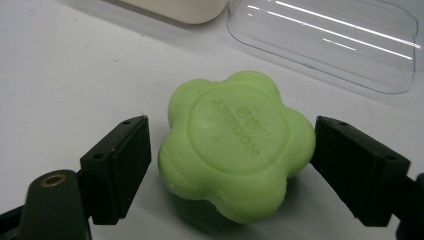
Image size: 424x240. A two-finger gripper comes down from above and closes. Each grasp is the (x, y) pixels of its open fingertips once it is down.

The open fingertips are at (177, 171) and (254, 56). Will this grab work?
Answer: No

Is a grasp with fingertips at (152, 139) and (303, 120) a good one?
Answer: Yes

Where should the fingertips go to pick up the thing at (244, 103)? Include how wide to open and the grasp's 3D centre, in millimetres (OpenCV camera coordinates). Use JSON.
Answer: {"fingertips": [[151, 123], [319, 183]], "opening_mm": 87, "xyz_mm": [10, 16, 107]}

